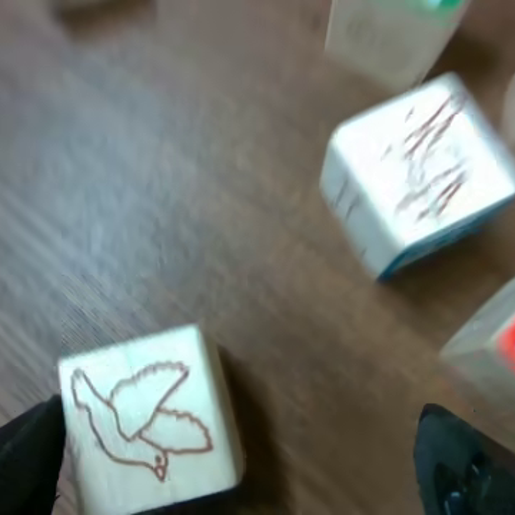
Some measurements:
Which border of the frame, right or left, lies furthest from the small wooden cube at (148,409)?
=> Right
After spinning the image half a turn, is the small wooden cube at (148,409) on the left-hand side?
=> No
